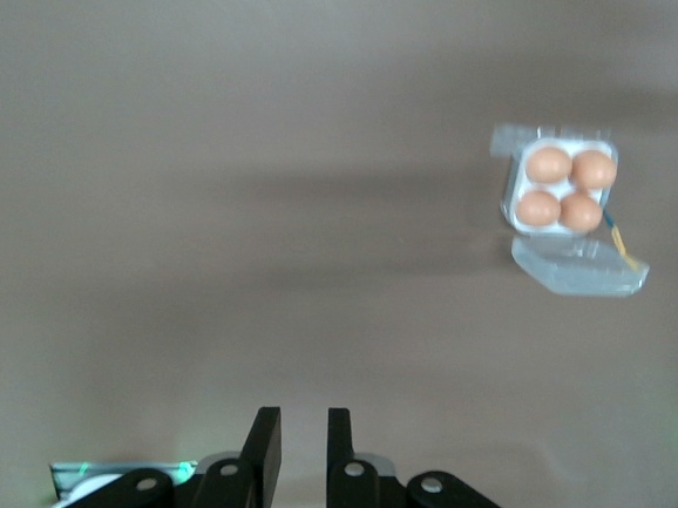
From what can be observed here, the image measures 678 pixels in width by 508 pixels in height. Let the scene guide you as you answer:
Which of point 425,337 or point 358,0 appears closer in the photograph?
point 358,0

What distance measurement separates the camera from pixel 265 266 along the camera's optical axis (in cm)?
52.6

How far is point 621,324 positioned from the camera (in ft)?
1.98

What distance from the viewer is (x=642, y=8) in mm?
458

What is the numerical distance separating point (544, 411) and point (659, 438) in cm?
20.8

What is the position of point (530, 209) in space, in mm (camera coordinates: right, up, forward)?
(200, 46, 477)

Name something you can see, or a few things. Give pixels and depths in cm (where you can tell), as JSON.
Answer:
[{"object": "lid", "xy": [578, 266]}, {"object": "box", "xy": [563, 194], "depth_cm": 49.3}]

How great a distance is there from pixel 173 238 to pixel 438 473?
0.45m

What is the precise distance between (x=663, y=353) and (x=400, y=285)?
397 millimetres

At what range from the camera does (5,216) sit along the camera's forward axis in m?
0.48

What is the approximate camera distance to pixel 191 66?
440 mm

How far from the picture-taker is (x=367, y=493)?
10.7cm

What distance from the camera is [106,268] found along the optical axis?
50.9cm

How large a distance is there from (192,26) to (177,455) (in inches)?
21.31

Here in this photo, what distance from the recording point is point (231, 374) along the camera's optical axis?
578 millimetres

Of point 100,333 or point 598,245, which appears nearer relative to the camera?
point 598,245

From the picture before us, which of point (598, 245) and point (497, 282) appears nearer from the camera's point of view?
point (598, 245)

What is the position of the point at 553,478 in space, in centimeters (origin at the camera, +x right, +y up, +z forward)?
(33.8, -35.4, 70.9)
